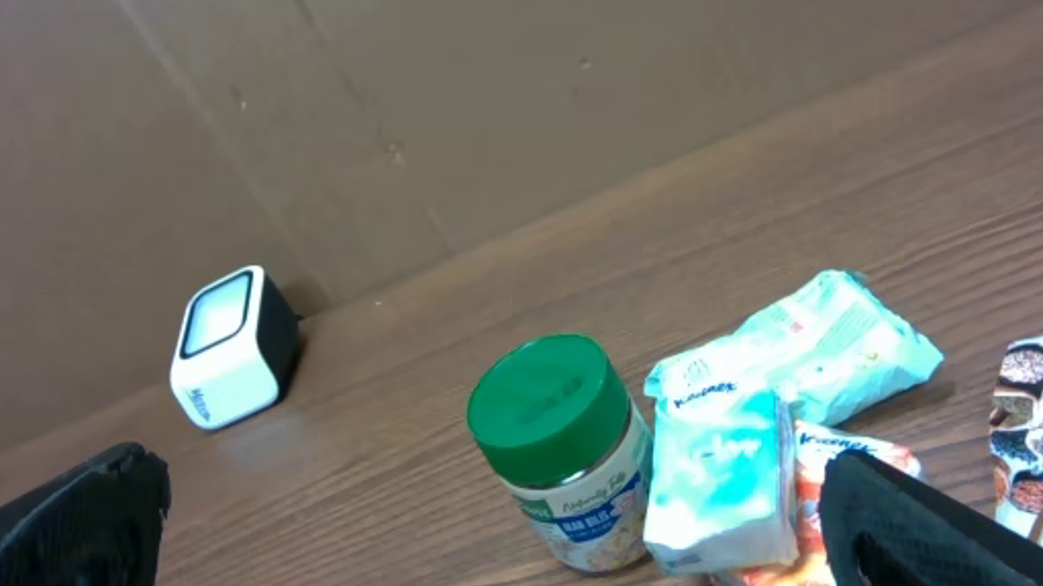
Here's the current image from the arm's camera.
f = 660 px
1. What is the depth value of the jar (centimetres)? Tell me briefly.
Around 25.4 cm.
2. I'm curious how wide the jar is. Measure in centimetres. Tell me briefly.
I'd say 6.1 cm.
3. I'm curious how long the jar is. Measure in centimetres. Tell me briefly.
Best guess, 10.1 cm.
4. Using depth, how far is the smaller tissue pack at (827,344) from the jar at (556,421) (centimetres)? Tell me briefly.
Approximately 13.6 cm.
